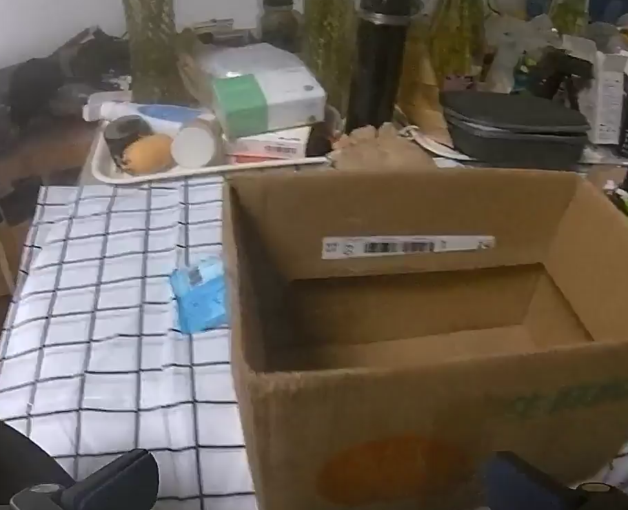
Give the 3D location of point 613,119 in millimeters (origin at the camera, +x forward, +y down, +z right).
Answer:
(741, -248, 498)

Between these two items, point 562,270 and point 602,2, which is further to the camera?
point 602,2

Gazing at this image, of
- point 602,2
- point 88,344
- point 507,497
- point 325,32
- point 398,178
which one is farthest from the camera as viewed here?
point 602,2

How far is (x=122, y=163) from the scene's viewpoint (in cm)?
61.8

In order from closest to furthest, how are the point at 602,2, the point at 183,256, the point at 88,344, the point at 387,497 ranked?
the point at 387,497 < the point at 88,344 < the point at 183,256 < the point at 602,2

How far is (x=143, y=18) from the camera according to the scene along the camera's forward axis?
0.656m

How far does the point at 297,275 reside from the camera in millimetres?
358

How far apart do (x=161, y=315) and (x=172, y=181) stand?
0.232 meters

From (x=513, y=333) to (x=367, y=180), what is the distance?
21.2 centimetres

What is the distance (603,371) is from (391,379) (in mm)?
116

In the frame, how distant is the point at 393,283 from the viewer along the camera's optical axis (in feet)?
1.262

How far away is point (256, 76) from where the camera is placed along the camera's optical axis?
665 millimetres

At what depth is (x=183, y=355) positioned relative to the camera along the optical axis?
16.06 inches

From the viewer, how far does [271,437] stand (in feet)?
0.690

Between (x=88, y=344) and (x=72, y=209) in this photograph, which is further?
(x=72, y=209)

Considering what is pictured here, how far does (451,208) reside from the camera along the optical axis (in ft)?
1.139

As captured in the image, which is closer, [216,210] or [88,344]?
[88,344]

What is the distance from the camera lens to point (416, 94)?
0.697 metres

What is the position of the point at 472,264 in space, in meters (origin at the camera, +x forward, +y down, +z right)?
(0.375, 0.005, 0.119)

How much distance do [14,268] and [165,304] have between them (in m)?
0.565

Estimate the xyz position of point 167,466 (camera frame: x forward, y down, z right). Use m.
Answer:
(0.326, 0.145, -0.104)

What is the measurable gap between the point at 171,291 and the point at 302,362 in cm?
15.2

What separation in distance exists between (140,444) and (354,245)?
0.690ft
